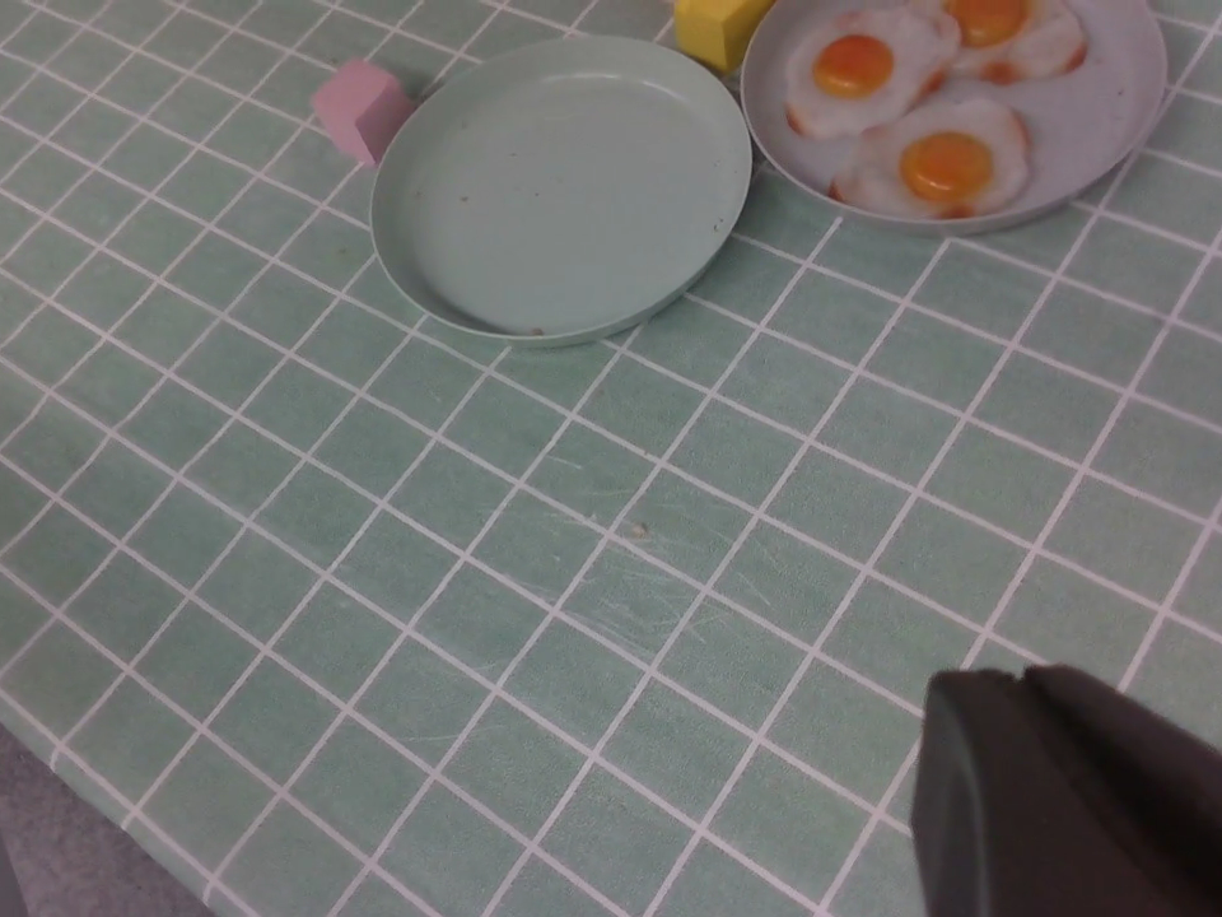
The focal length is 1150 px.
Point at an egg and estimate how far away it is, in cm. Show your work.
Pixel: (872, 59)
Endpoints: (787, 83), (952, 58)
Apparent size = √((952 - 787)² + (83 - 58)²) = 167 px
True size ≈ 7.8 cm
Depth = focal length · true size / apparent size = 1150 · 7.8 / 167 = 53.7 cm
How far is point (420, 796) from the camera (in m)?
0.452
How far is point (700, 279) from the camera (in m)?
0.539
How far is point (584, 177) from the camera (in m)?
0.577
